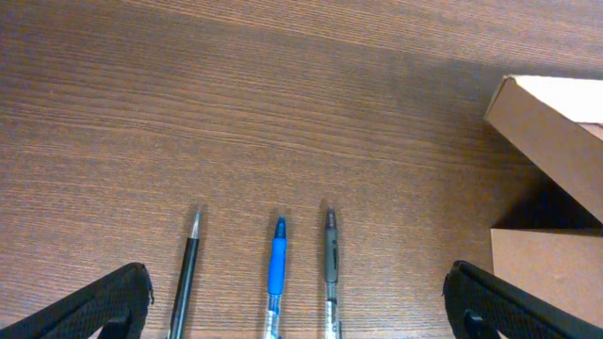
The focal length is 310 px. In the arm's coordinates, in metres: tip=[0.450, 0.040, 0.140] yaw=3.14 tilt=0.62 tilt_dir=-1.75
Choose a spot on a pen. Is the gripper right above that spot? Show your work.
Pen: at (279, 241)
Spot straight below the gripper: (279, 242)
Error right in the picture ≈ 0.000 m
Error up in the picture ≈ 0.001 m
Picture right, in the arm's axes = (cos(yaw), sin(yaw)) = (cos(3.14), sin(3.14)) = (-1.000, 0.002)
Picture up, in the arm's axes = (-sin(yaw), cos(yaw)) = (-0.002, -1.000)
Move = error right × picture right + error up × picture up = 0.000 × (-1.000, 0.002) + 0.001 × (-0.002, -1.000) = (0.000, -0.001) m
Target = tip + move = (0.450, 0.040) + (0.000, -0.001) = (0.450, 0.039) m
Distance to move = √(0.000² + (-0.001)²) = 0.001 m
Lined up (within 0.02 m)? 0.001 < 0.02, so yes
